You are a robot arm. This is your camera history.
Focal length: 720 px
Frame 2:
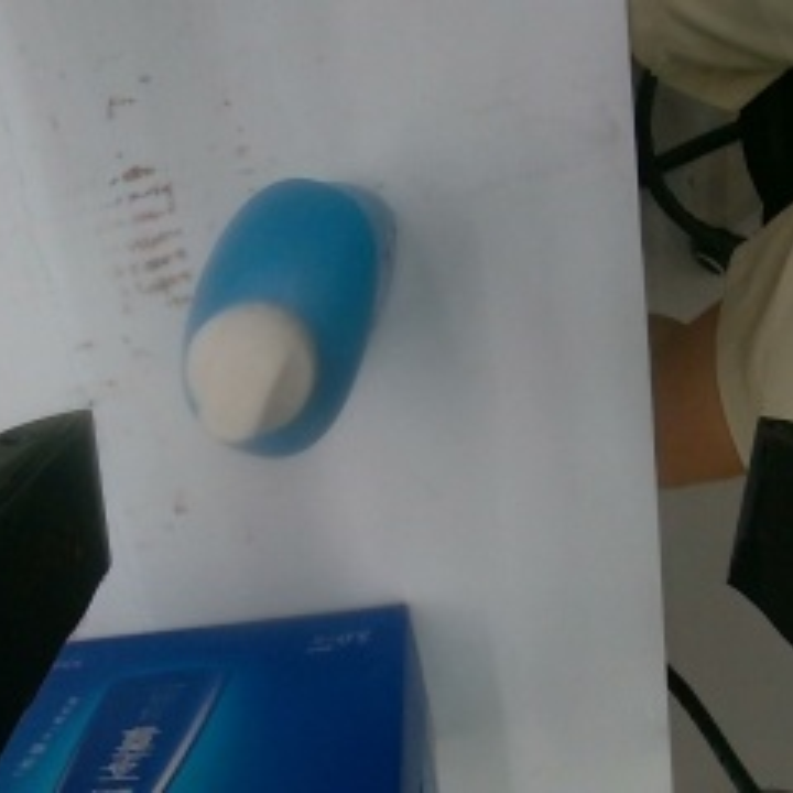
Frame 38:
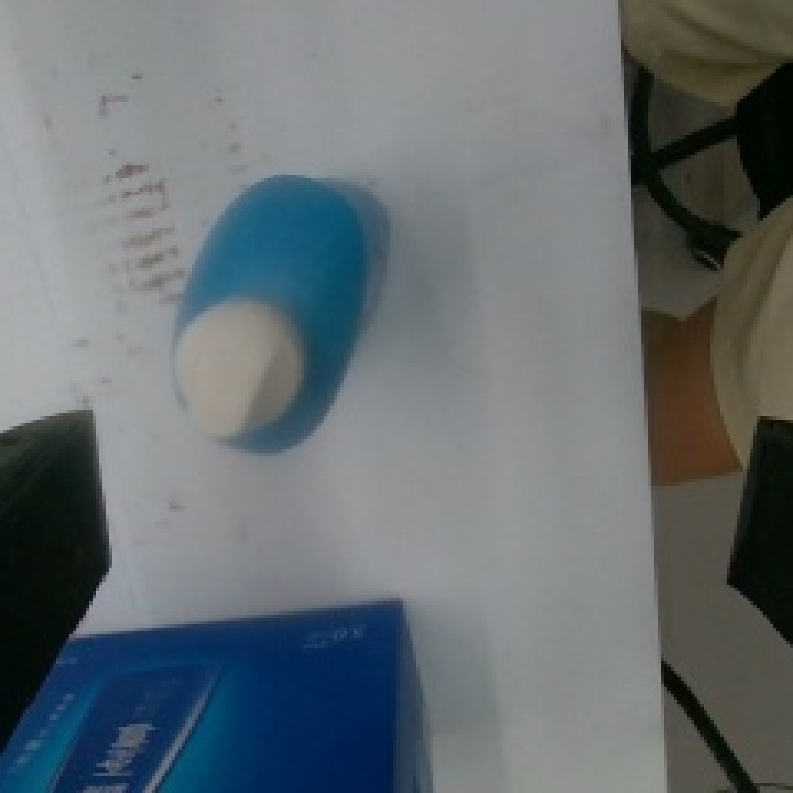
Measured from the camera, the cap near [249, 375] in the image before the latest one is 0.180 m away.
